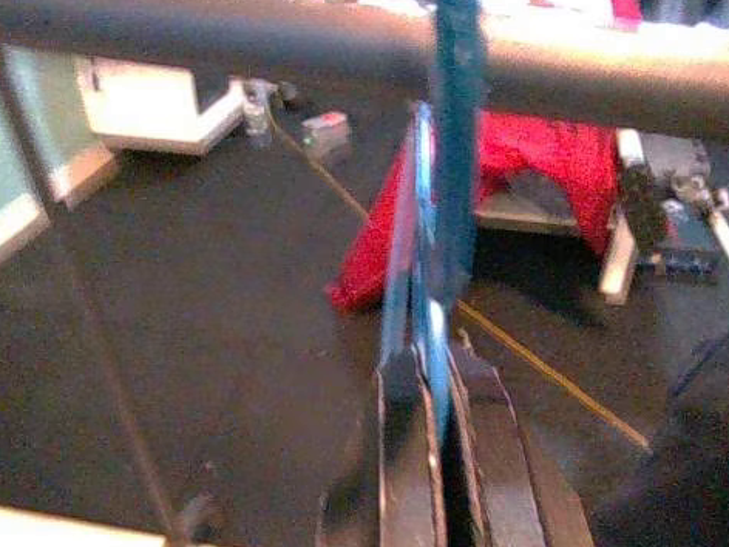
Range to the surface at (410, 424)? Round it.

8 cm

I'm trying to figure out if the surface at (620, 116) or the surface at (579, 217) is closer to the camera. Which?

the surface at (620, 116)

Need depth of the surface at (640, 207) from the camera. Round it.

103 cm

